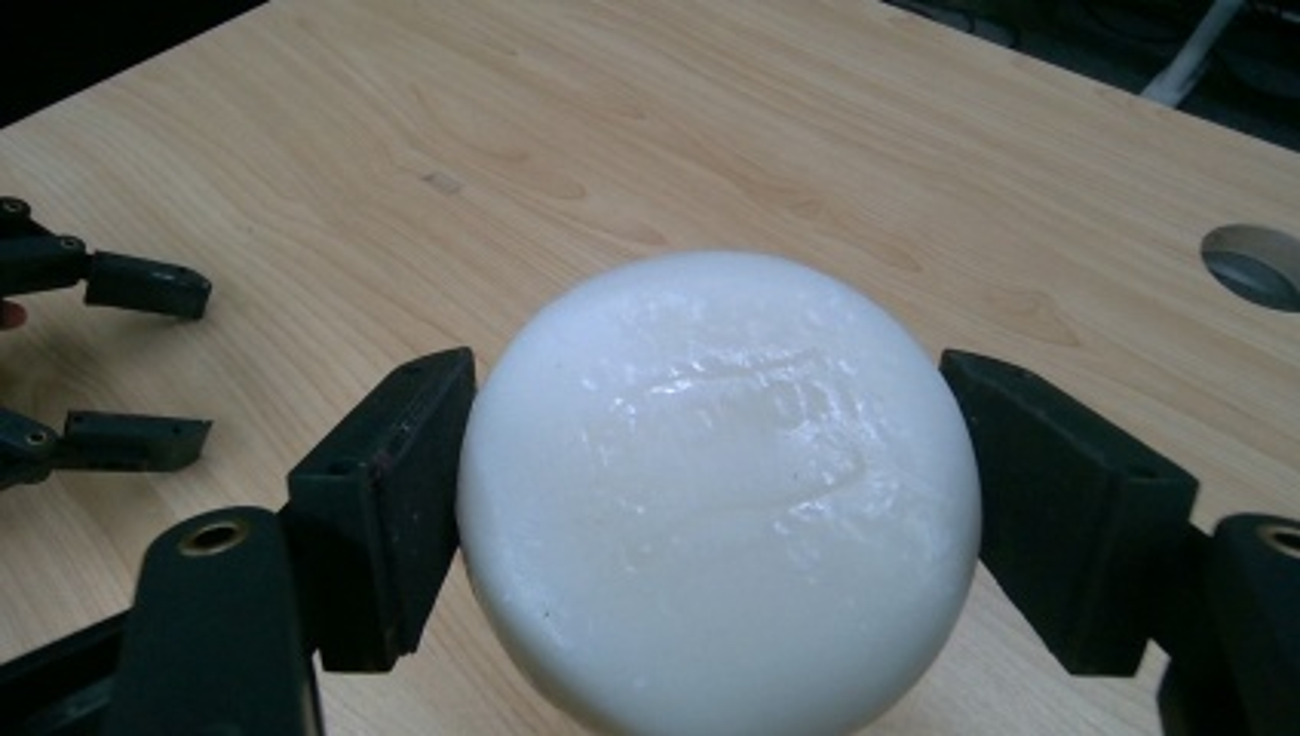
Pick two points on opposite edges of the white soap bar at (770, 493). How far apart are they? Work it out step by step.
Real size ≈ 6.1 cm
Edge pixels: (461, 493), (976, 493)
Size in the image = 976 − 461 = 515 px
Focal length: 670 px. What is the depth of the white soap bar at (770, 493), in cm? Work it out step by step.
Depth = focal length × real size ÷ size in the image = 670 × 6.1 ÷ 515 = 7.9 cm
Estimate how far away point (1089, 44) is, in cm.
138.4
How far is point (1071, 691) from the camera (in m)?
0.195
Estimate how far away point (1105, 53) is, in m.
1.364
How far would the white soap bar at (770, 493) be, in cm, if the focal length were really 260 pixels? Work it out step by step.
Depth = focal length × real size ÷ size in the image = 260 × 6.1 ÷ 515 = 3.1 cm
